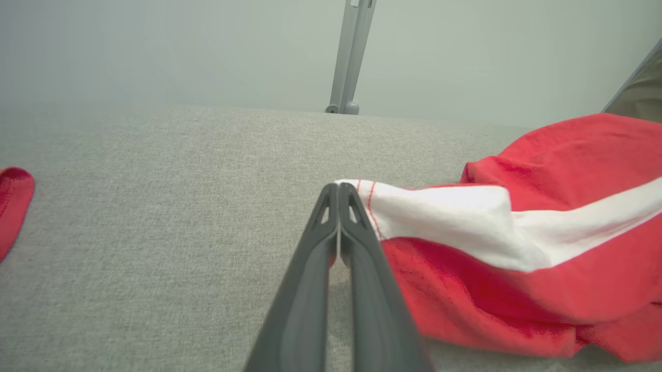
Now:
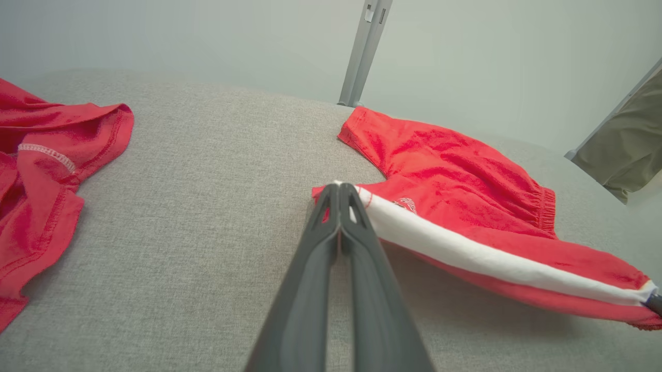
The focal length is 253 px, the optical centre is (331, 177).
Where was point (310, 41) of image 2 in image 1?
[288, 36]
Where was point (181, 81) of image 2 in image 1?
[119, 109]
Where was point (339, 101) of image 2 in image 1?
[330, 104]
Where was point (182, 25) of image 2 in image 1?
[130, 34]
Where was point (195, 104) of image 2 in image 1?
[133, 143]
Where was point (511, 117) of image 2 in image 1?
[521, 99]
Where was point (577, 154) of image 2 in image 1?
hidden
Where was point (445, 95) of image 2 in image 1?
[449, 84]
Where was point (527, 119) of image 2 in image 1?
[538, 100]
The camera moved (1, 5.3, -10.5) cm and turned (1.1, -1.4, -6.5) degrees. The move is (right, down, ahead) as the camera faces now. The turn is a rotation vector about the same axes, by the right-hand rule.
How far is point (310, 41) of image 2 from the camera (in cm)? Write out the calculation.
Same point in image 1: (288, 36)
Lens distortion: small
Without the rotation = (288, 36) rotated by (-1.1, 1.4, 6.5) degrees = (310, 39)
Shift in y = 39 − 41 = -2 px, too small to triangulate
Depth ≈ 65.5 cm
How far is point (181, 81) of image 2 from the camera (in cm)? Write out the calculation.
Same point in image 1: (119, 109)
Lens distortion: too large to triangulate
Depth ≈ 39.8 cm
